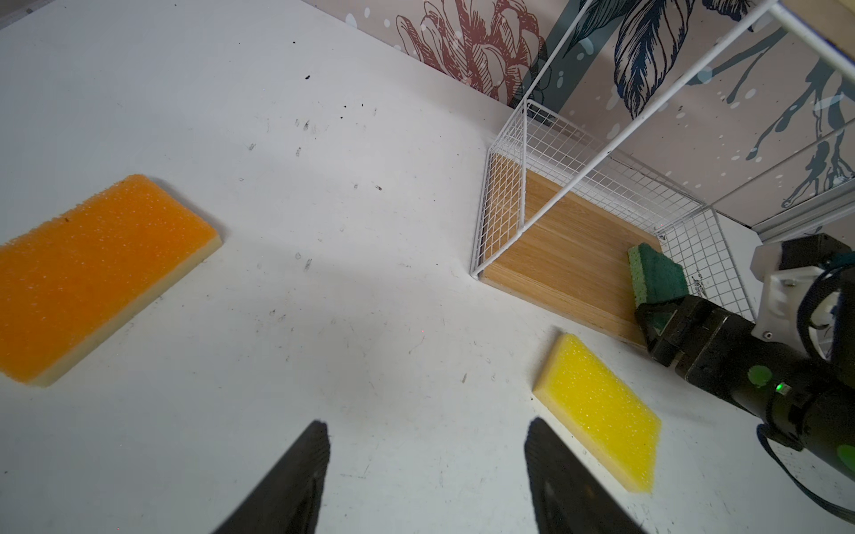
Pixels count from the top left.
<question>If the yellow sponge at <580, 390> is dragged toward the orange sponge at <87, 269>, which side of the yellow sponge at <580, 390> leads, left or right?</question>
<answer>Left</answer>
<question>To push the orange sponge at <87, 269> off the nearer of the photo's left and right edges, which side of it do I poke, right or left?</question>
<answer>Right</answer>
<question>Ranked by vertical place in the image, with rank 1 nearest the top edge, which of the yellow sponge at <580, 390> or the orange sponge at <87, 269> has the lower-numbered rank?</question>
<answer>The orange sponge</answer>
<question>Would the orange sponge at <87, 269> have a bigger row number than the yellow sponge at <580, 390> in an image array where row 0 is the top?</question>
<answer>No</answer>
